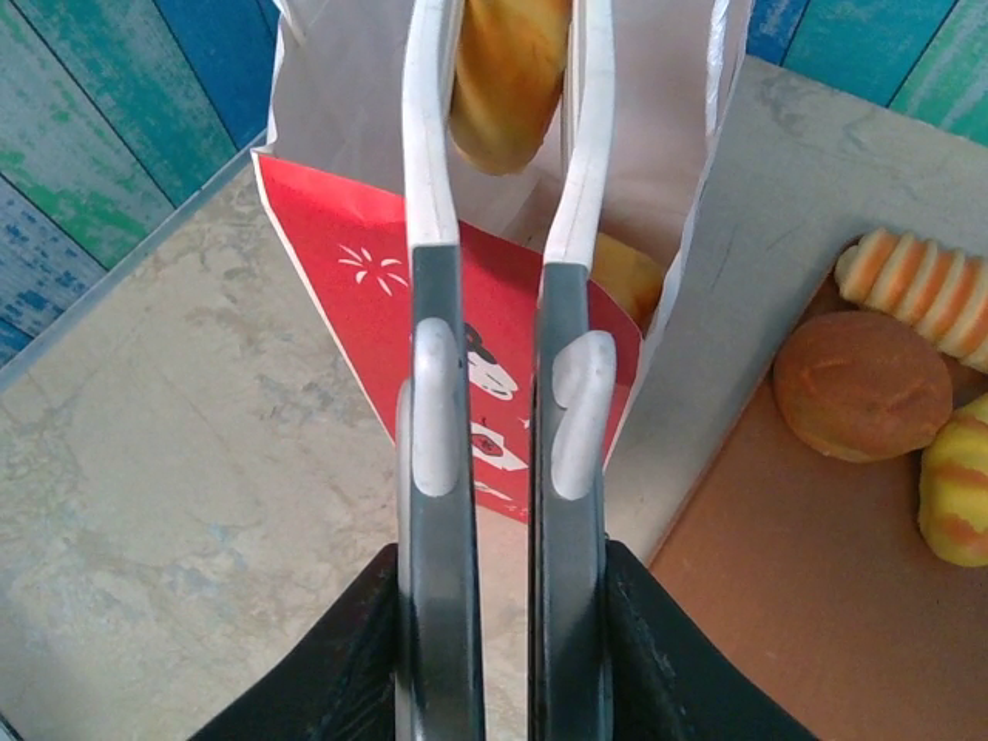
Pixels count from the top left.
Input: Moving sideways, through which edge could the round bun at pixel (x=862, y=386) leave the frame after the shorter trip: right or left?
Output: right
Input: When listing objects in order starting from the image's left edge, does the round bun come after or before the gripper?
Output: after
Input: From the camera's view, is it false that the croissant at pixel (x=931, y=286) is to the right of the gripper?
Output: no
